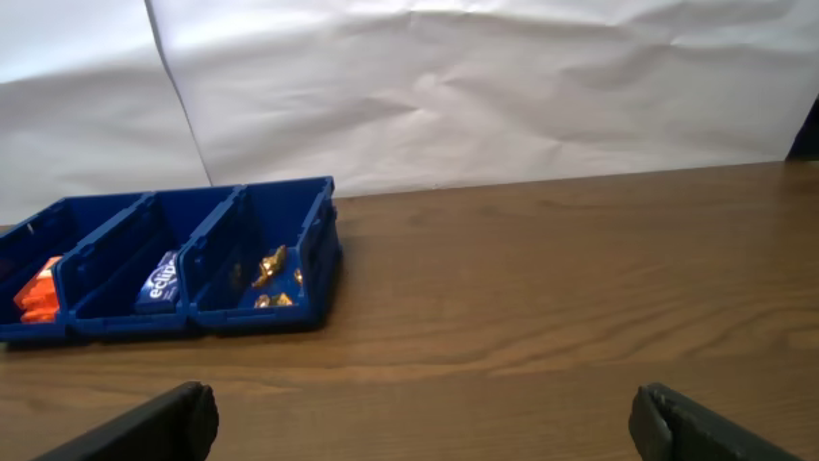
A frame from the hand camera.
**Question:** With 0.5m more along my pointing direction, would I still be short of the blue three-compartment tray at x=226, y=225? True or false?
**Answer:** False

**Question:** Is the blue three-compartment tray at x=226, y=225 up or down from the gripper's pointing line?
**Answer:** Down

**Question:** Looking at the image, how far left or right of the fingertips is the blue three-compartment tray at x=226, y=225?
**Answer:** Left 7.8in

